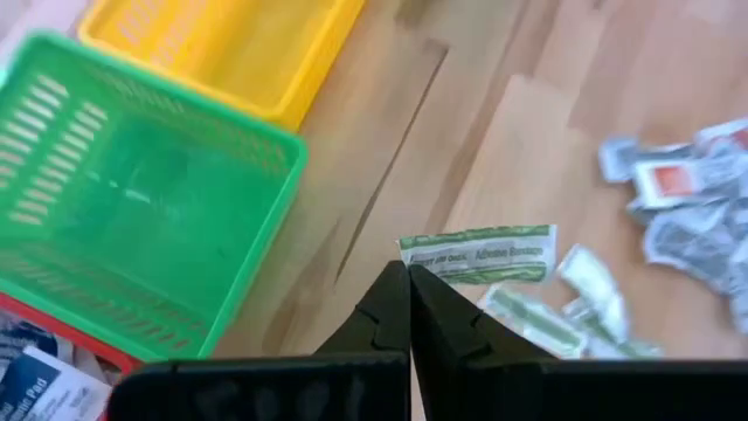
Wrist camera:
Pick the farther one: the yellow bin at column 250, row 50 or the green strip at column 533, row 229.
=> the yellow bin
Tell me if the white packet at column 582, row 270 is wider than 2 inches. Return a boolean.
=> false
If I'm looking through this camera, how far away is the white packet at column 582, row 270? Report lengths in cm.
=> roughly 21.3 centimeters
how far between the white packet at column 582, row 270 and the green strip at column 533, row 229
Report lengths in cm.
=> roughly 11.2 centimeters
